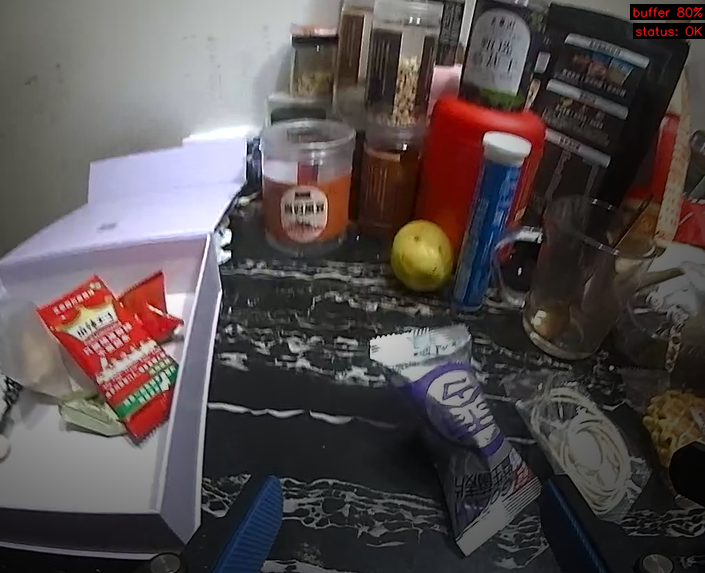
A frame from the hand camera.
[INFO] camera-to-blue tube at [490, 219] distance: 300 mm
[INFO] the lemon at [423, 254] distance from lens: 338 mm
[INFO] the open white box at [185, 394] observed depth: 217 mm
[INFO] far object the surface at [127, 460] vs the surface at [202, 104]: The surface at [202, 104]
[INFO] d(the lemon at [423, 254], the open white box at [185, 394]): 207 mm
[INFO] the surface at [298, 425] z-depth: 255 mm
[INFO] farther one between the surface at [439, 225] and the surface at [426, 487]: The surface at [439, 225]
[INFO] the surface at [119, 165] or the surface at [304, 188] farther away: The surface at [119, 165]
